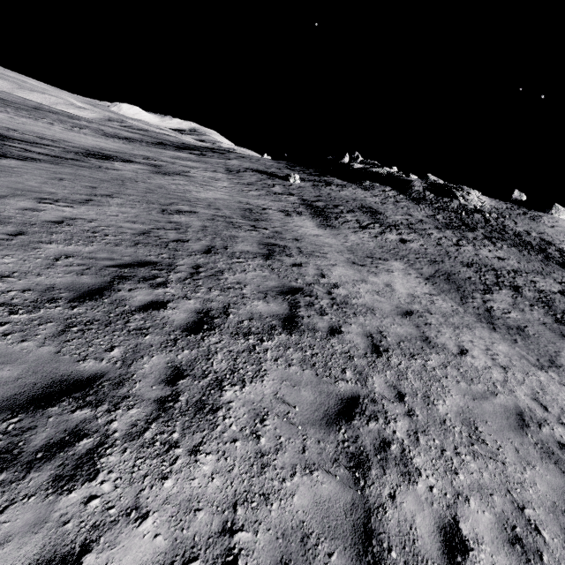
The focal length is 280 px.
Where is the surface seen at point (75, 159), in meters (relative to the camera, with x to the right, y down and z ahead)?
(-11.81, -7.02, 16.11)

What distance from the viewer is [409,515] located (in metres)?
3.48

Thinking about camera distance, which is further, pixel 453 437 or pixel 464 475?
pixel 453 437

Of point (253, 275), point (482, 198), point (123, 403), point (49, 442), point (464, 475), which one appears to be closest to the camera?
point (49, 442)

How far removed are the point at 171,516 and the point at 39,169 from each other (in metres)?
14.9

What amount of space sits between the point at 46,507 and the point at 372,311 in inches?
316

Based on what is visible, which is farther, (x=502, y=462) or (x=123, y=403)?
(x=502, y=462)

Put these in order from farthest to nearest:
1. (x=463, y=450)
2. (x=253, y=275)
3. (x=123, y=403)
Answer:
1. (x=253, y=275)
2. (x=463, y=450)
3. (x=123, y=403)

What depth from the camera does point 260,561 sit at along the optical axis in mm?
2691

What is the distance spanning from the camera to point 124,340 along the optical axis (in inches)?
183

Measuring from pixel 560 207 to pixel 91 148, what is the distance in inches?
2725

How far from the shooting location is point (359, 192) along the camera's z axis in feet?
128

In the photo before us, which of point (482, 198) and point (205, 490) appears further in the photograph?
point (482, 198)

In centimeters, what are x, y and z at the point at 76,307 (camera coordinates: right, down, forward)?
(-369, 45, 505)

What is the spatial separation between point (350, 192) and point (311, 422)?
36457 mm

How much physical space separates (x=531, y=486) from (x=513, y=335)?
8172mm

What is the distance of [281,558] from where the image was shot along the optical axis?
9.04ft

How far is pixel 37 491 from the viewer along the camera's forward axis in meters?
2.62

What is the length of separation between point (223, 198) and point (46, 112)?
38.8 m

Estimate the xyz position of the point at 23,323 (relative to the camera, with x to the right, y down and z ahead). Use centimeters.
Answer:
(-403, 64, 439)

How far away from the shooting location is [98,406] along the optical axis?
11.5 feet

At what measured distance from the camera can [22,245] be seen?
6.31 meters

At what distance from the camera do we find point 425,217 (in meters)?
31.1
